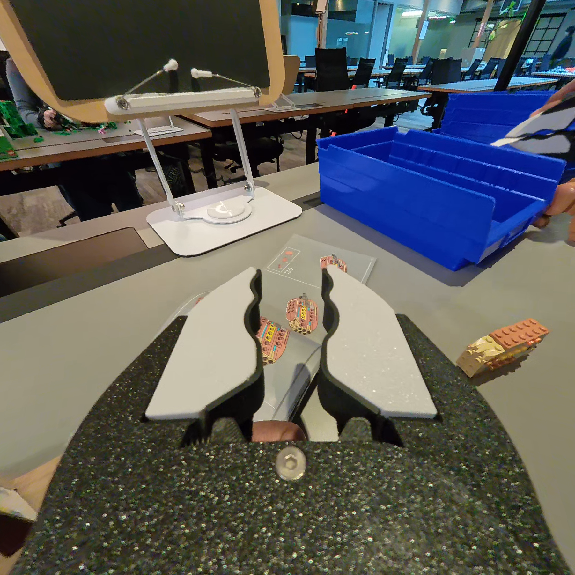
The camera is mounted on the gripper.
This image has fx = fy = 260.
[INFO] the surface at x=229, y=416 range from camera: 7 cm
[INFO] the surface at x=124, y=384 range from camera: 7 cm
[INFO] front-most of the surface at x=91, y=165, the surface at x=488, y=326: The surface at x=488, y=326
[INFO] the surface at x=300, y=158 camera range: 344 cm
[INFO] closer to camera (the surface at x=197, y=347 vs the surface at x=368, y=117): The surface at x=197, y=347
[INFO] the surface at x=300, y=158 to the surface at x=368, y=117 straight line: 129 cm
